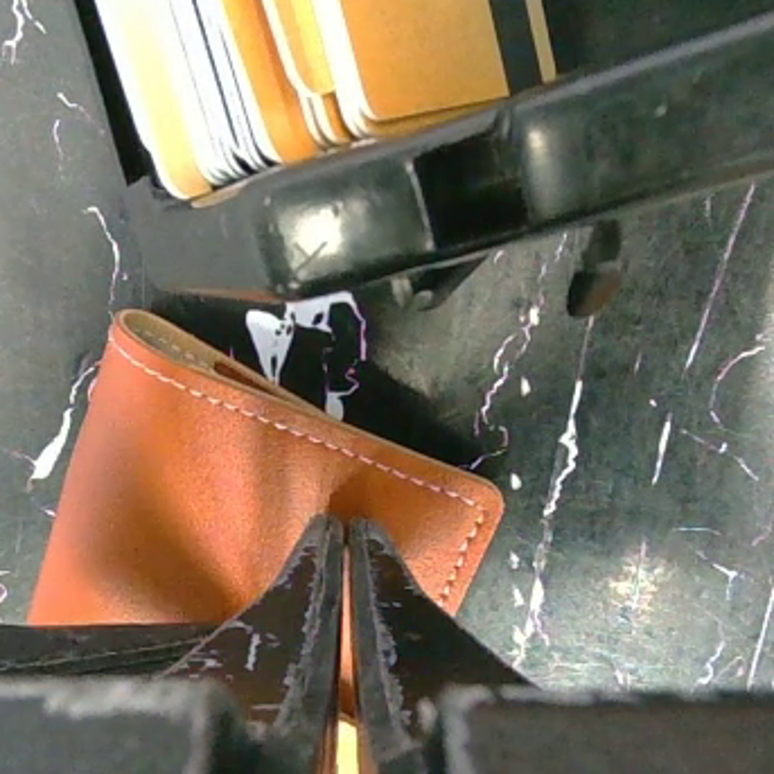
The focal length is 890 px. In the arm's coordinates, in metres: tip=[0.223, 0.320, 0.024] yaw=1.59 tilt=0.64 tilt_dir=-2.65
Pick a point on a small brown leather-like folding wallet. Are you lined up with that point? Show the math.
Small brown leather-like folding wallet: at (201, 468)
Where the gripper would land if lowered vertically: (348, 546)
Offset right in the picture ~ -0.026 m
Offset up in the picture ~ 0.011 m
Picture right, in the arm's axes = (cos(yaw), sin(yaw)) = (cos(1.59), sin(1.59)) = (-0.019, 1.000)
Picture up, in the arm's axes = (-sin(yaw), cos(yaw)) = (-1.000, -0.019)
Move = offset right * picture right + offset up * picture up = -0.026 * (-0.019, 1.000) + 0.011 * (-1.000, -0.019) = (-0.011, -0.026) m
Goal = tip + move = (0.223, 0.320) + (-0.011, -0.026) = (0.212, 0.294) m
Length of the move = sqrt((-0.011)**2 + (-0.026)**2) = 0.028 m
Lined up (within 0.02 m)? 0.028 >= 0.02, so no
